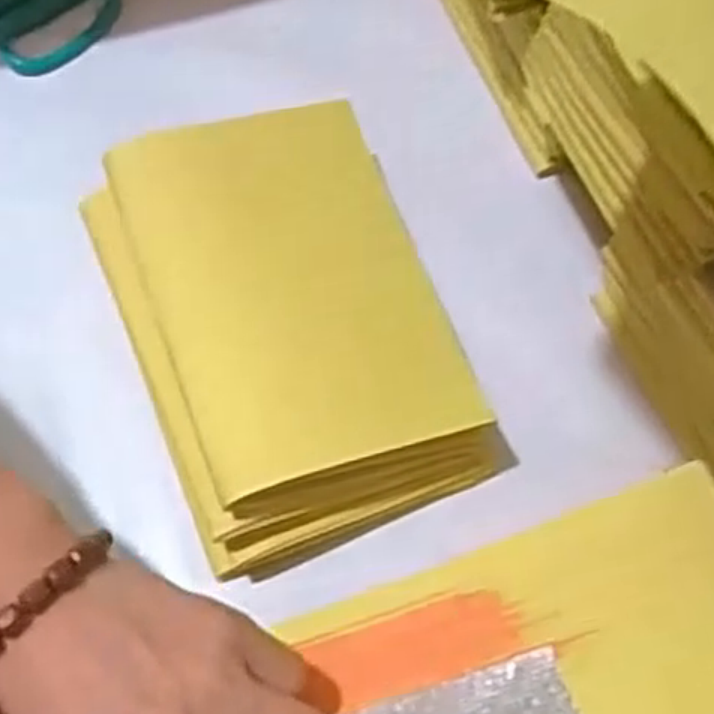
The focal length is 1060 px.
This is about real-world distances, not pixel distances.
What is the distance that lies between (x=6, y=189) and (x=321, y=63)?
18.5 cm

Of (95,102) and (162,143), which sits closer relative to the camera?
(162,143)

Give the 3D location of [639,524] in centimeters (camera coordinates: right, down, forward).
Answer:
(9.8, 5.8, 37.6)

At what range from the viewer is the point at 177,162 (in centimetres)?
44.0

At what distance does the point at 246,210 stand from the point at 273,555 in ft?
0.465

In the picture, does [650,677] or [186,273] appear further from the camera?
[186,273]

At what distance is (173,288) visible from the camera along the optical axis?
431 millimetres

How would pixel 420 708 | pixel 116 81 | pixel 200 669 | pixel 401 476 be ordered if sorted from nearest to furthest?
pixel 200 669, pixel 420 708, pixel 401 476, pixel 116 81

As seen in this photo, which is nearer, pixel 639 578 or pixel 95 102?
pixel 639 578

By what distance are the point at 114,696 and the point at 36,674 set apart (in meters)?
0.023

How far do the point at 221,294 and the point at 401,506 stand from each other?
11.3 centimetres

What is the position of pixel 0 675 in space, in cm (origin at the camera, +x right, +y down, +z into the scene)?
(-10.0, 8.9, 29.2)

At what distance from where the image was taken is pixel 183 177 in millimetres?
439

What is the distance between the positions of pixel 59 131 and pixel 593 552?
1.193 feet

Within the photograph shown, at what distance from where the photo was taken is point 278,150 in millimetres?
445

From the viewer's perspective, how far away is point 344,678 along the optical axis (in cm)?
36.6

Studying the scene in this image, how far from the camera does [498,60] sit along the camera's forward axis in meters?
0.533

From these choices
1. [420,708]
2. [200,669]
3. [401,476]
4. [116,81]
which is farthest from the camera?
[116,81]

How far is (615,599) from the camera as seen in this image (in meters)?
0.372

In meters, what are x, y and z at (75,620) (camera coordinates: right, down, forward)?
(-0.080, 0.075, 0.299)

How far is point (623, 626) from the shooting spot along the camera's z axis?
0.370 metres

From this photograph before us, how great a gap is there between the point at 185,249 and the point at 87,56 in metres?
0.177

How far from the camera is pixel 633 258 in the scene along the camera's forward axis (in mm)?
426
